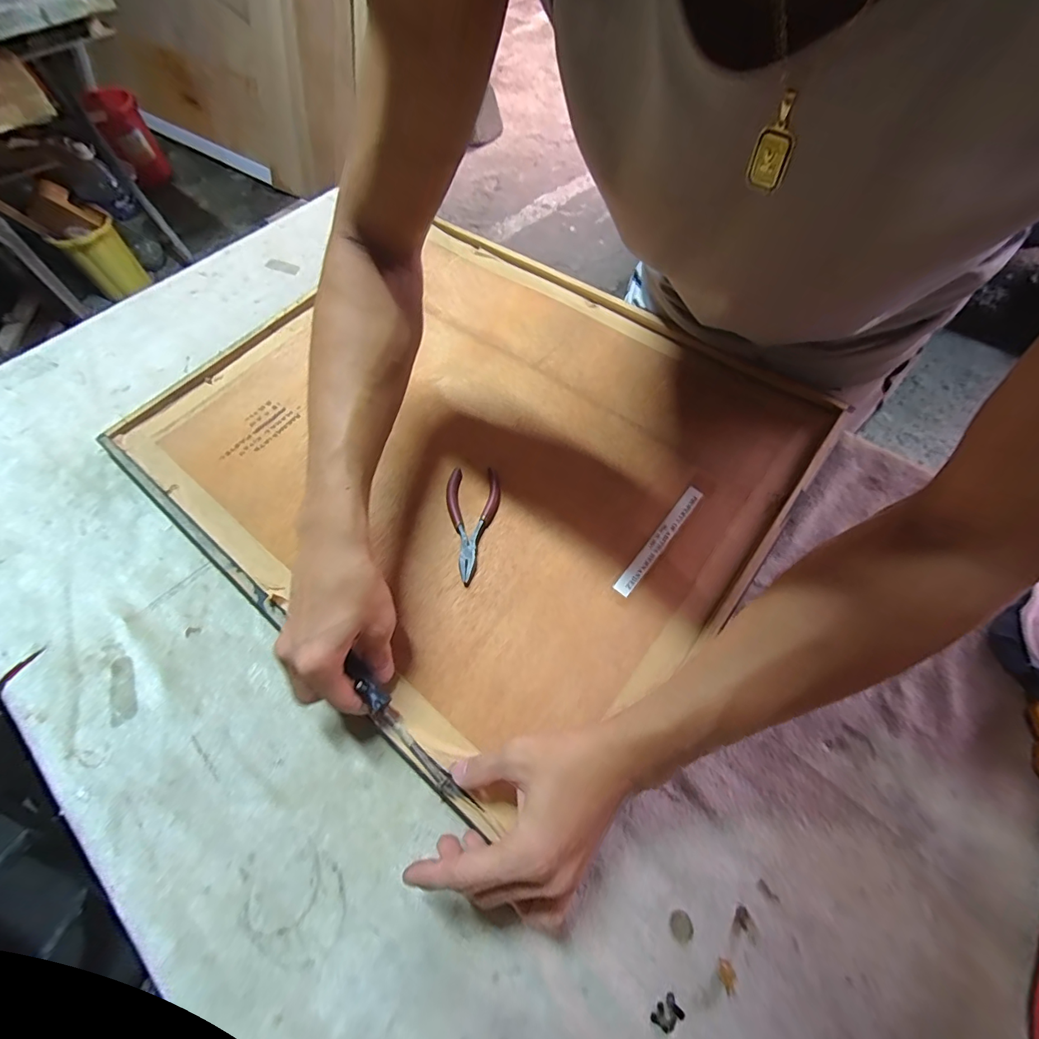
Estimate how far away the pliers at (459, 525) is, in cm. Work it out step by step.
Edges: (462, 472), (459, 575)
True size across the line of sight ≈ 9.5 cm
Apparent size = √((462 - 459)² + (575 - 472)²) = 103 px
Focal length ≈ 440 px
Distance from the camera = focal length · true size / apparent size = 440 · 9.5 / 103 = 40.6 cm
